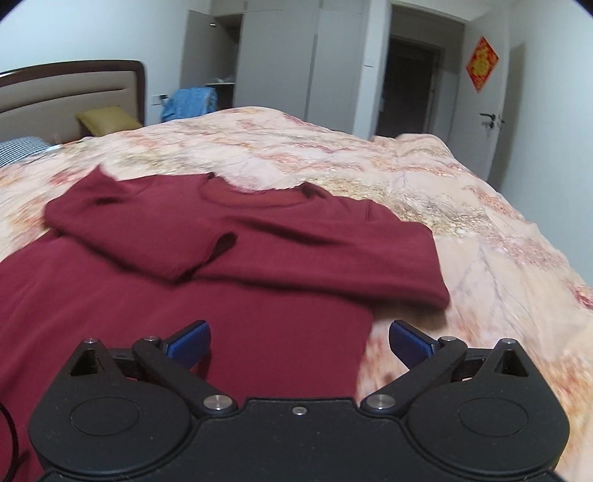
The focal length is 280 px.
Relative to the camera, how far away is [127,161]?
1.737 ft

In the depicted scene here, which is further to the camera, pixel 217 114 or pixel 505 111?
pixel 505 111

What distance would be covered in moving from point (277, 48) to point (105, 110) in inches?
71.37

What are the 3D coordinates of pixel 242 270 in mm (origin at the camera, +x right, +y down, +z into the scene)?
(-45, 12, 212)

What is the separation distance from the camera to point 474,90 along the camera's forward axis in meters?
1.735

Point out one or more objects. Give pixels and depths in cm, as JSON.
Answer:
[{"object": "quilt", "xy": [426, 178], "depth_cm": 56.7}]

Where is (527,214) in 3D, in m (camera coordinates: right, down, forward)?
(1.691, -0.301, 1.541)

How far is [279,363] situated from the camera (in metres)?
0.146

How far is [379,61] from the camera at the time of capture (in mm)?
2137

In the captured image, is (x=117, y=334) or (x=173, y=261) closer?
(x=117, y=334)

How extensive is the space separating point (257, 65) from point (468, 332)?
304.2 cm

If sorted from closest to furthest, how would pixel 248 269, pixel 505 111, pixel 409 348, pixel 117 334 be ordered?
1. pixel 409 348
2. pixel 117 334
3. pixel 248 269
4. pixel 505 111

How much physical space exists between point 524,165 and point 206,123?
2.262 metres

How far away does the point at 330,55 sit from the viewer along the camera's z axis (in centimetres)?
219.8

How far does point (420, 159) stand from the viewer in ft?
2.465

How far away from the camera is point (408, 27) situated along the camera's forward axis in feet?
7.801

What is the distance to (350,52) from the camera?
7.046ft

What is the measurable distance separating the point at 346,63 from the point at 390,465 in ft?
9.583
